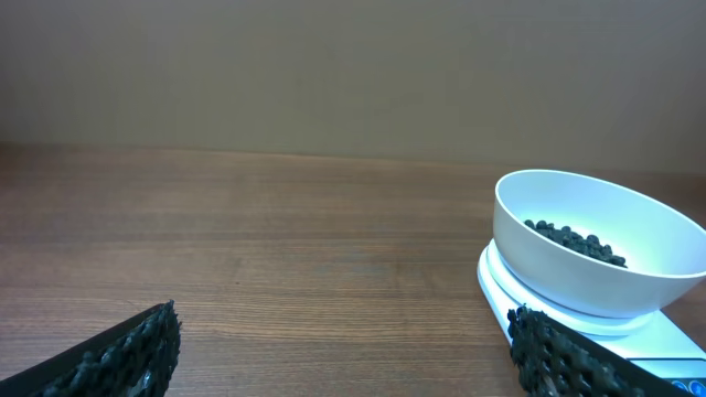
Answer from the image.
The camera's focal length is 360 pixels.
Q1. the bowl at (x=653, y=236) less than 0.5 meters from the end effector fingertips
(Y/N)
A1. Y

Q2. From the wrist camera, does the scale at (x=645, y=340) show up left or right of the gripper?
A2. right

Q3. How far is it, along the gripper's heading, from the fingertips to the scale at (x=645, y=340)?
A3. about 0.139 meters

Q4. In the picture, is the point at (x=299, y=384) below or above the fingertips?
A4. below

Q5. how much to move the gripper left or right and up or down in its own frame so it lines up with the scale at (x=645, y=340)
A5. right 0.239 meters, down 0.159 meters

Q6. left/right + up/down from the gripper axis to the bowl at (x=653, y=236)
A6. right 0.280 meters, down 0.105 meters

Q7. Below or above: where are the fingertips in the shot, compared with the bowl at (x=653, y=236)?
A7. below

